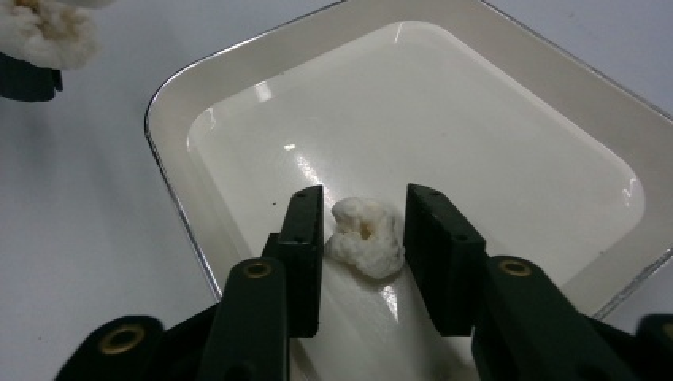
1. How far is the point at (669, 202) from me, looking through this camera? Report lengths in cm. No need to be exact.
11
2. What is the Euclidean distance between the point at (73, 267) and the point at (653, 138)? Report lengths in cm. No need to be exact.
20
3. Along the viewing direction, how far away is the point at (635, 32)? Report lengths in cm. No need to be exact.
16
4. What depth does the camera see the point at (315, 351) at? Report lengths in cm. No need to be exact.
10
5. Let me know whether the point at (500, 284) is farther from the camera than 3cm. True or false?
true
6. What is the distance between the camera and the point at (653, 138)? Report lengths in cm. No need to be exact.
12
